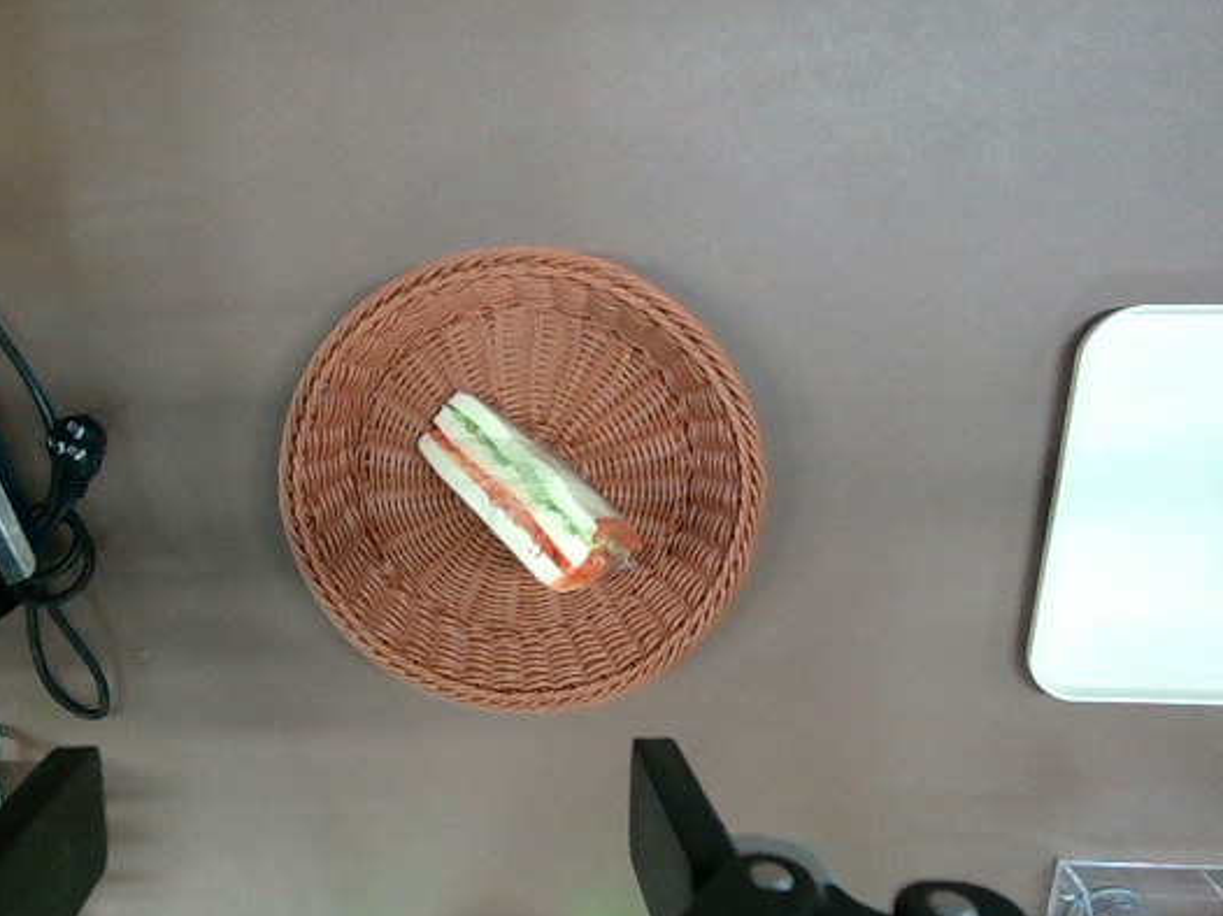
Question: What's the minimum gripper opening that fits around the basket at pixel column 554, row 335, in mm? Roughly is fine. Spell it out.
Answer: Two hundred ninety-two millimetres

